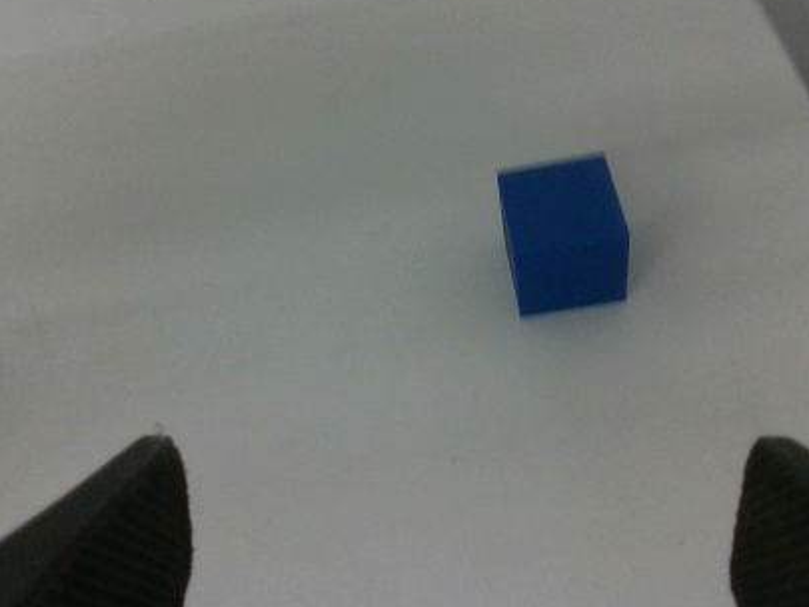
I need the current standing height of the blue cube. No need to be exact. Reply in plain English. The blue cube stands 6 cm high.
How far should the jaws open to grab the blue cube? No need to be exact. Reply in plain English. For the blue cube, the width is 5 cm.
